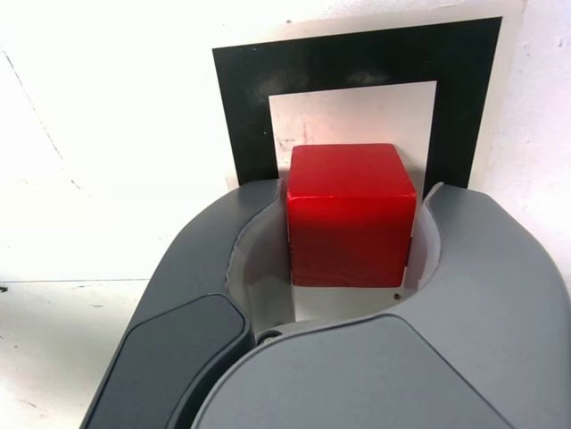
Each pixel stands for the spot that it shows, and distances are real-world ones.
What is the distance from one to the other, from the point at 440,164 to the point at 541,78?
0.141 feet

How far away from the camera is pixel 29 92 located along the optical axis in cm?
13.8

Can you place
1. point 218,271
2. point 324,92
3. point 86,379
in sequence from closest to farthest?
1. point 218,271
2. point 324,92
3. point 86,379

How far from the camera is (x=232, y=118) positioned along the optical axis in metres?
0.137

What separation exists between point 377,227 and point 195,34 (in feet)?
0.299

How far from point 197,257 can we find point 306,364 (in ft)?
0.138

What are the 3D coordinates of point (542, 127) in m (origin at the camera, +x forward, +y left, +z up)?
(0.130, -0.098, 0.033)

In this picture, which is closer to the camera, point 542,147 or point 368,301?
point 542,147

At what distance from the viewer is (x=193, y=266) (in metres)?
0.086

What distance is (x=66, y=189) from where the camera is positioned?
162 millimetres

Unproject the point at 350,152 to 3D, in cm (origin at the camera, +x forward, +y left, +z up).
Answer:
(13.2, -2.6, 2.4)

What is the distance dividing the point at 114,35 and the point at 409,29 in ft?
0.338

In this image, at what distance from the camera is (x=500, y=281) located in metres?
0.069

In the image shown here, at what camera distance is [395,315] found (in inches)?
2.51

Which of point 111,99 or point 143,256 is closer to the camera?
point 111,99

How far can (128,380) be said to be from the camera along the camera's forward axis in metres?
0.063

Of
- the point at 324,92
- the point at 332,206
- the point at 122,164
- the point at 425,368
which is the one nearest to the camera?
the point at 425,368

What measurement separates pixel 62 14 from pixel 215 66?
56mm

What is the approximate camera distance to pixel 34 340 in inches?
9.16

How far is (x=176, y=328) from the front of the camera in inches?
2.80

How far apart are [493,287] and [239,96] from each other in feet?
0.344

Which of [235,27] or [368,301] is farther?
[368,301]

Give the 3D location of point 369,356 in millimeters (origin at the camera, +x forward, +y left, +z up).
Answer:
(57, -14, -23)
